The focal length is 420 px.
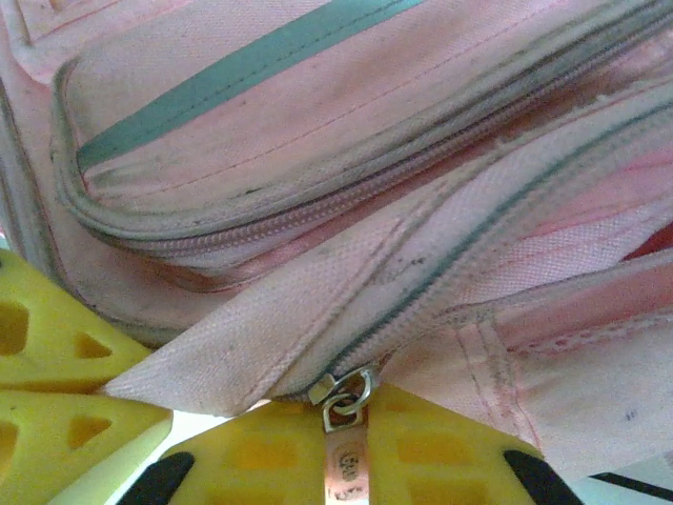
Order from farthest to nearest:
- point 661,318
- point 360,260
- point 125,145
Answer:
1. point 125,145
2. point 661,318
3. point 360,260

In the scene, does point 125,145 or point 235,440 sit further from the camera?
point 125,145

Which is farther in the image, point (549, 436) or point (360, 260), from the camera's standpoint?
point (549, 436)

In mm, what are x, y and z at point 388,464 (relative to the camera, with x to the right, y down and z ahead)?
(8, 30, 61)

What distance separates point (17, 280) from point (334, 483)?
0.070 m

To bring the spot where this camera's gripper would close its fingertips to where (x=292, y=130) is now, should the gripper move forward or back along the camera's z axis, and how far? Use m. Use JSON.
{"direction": "forward", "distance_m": 0.022}

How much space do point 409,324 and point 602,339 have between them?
0.052 metres

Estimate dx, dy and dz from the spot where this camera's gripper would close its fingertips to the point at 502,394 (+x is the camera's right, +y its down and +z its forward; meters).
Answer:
(0.035, -0.003, 0.000)

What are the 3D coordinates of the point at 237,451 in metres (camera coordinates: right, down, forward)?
(-0.016, 0.031, 0.066)

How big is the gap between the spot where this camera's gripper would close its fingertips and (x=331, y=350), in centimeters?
2.9

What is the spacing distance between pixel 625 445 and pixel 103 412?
0.110 meters

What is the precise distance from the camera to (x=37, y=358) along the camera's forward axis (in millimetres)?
69

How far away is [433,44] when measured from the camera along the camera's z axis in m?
0.116

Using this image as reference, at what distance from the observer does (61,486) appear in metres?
0.061

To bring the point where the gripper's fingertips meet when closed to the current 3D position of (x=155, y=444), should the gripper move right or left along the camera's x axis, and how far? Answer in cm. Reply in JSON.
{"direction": "left", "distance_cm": 3.7}

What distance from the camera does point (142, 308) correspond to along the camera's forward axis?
0.102 meters

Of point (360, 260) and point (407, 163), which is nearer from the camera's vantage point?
point (360, 260)

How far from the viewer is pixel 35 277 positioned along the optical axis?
3.07 inches

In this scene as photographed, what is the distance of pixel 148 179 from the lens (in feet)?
0.367

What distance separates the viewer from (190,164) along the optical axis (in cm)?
11.3

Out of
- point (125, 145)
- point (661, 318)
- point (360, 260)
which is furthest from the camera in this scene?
point (125, 145)

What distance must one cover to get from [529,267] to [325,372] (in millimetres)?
47

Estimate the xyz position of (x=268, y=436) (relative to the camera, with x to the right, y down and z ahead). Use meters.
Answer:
(-0.012, 0.030, 0.070)

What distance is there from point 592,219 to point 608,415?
44 millimetres

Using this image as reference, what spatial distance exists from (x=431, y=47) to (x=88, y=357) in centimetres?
11.4

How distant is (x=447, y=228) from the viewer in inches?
2.77

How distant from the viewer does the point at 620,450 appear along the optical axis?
0.310ft
